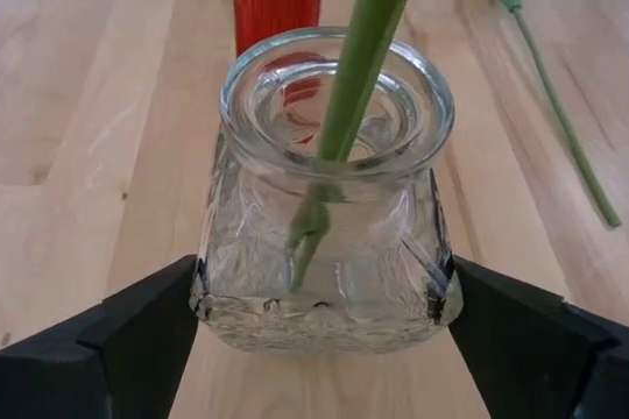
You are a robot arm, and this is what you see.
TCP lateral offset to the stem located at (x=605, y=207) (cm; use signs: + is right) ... 18
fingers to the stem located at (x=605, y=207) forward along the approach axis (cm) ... 12
